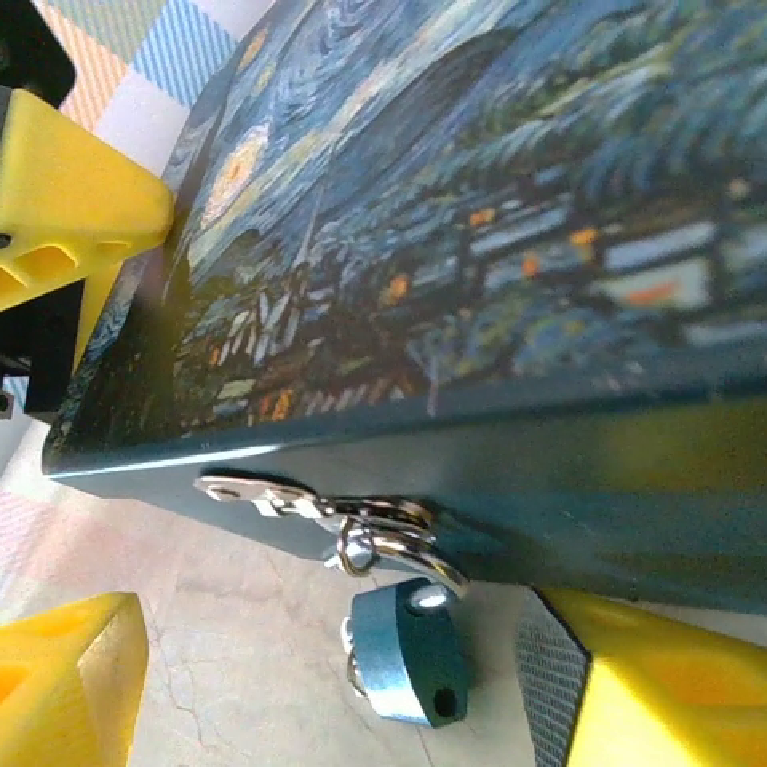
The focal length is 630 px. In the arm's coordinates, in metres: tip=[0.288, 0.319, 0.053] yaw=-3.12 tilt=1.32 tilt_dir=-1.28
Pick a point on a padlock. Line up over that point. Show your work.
Padlock: at (409, 670)
Where the gripper would land: (507, 685)
Offset right in the image ≈ -0.007 m
Offset up in the image ≈ 0.000 m
Image right, in the arm's axes = (cos(yaw), sin(yaw)) = (cos(-3.12), sin(-3.12)) = (-1.000, -0.022)
Image up, in the arm's axes = (-sin(yaw), cos(yaw)) = (0.022, -1.000)
Move = offset right * image right + offset up * image up = -0.007 * (-1.000, -0.022) + 0.000 * (0.022, -1.000) = (0.007, 0.000) m
New position = tip + move = (0.288, 0.319) + (0.007, 0.000) = (0.295, 0.319) m
Distance to move = sqrt(0.007^2 + 0.000^2) = 0.007 m
Lined up before moving (within 0.02 m)? 0.007 < 0.02, so yes
